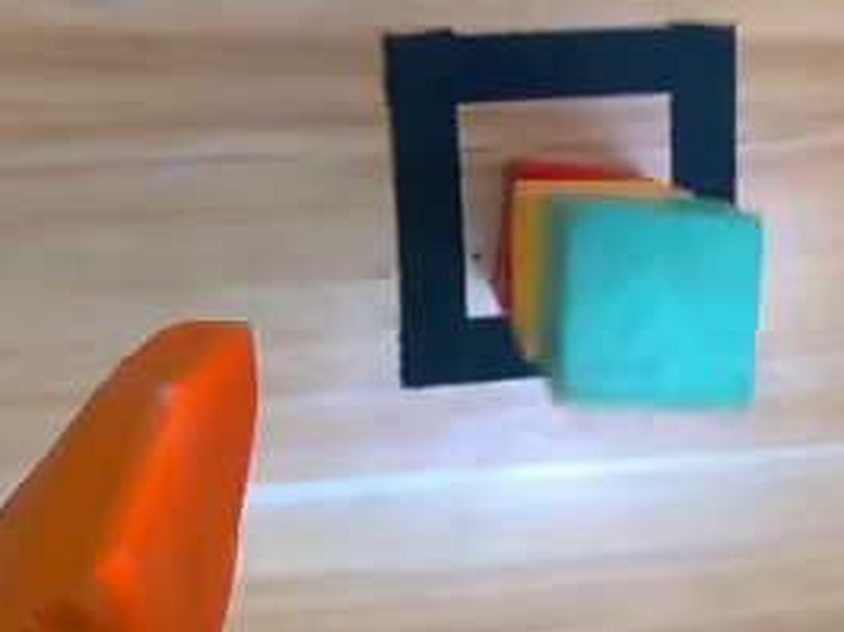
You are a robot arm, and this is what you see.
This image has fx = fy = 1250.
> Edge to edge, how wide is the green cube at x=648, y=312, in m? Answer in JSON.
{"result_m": 0.043}
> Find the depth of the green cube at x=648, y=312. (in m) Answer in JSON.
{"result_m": 0.251}
